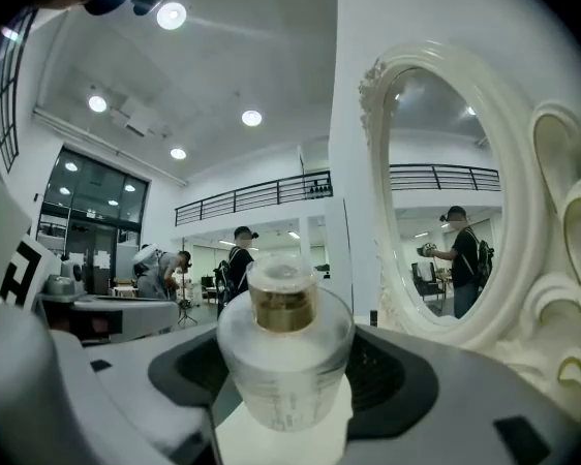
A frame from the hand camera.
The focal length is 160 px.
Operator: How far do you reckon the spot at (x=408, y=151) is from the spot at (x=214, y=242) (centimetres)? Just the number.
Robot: 702.2
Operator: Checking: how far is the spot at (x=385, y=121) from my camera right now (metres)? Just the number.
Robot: 0.399
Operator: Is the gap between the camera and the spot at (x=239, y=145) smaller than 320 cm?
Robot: No
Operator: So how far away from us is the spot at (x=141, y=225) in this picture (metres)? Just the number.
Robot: 4.098
